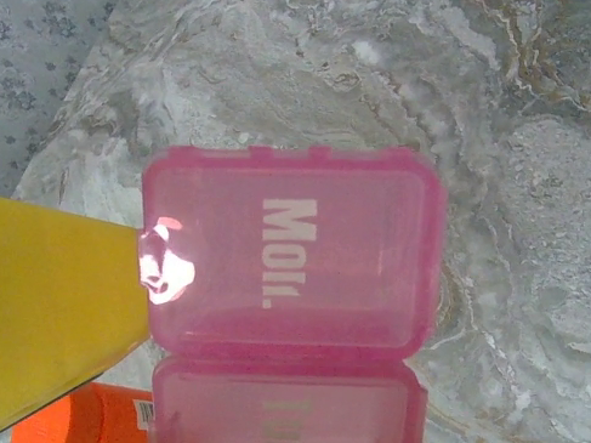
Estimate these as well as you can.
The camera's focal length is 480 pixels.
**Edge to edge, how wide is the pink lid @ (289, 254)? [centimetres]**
2.9 centimetres

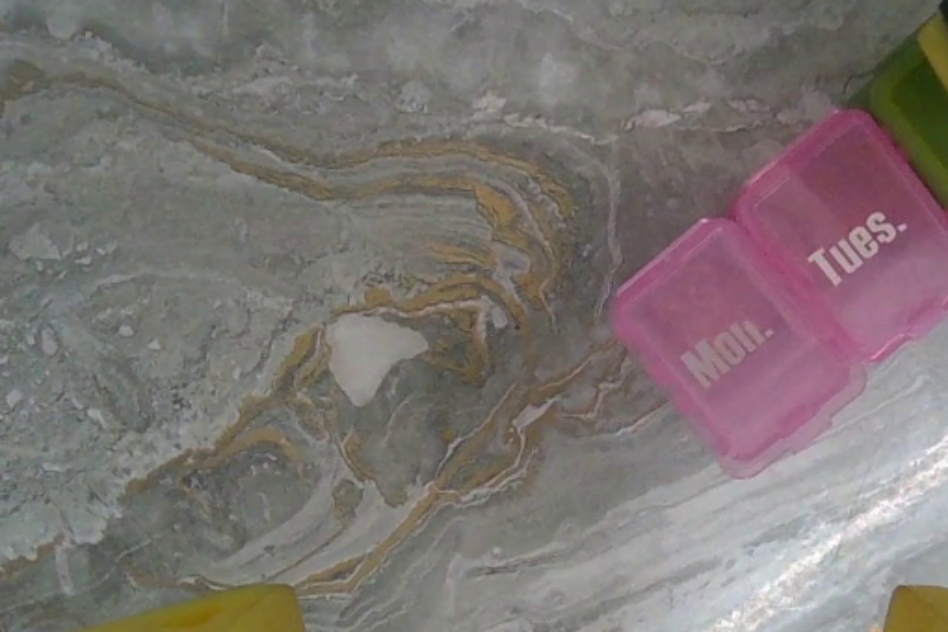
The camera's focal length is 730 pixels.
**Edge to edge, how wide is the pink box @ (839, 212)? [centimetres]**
2.7 centimetres

